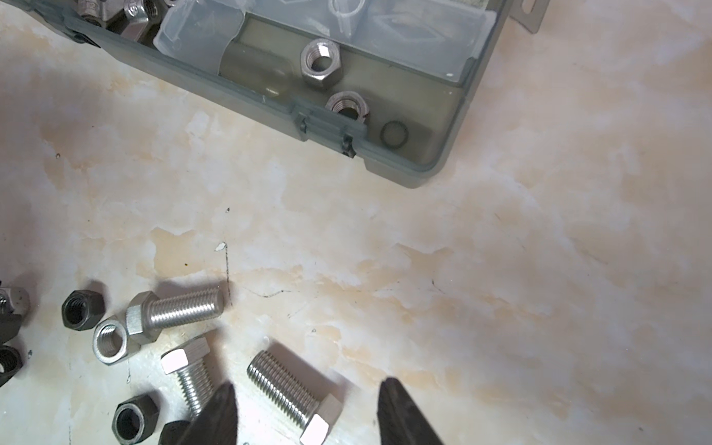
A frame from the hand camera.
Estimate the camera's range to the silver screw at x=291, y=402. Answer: 173 millimeters.
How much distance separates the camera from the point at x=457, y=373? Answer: 185 millimeters.
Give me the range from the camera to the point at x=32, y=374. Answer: 200 millimeters.
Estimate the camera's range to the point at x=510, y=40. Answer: 205 millimeters.
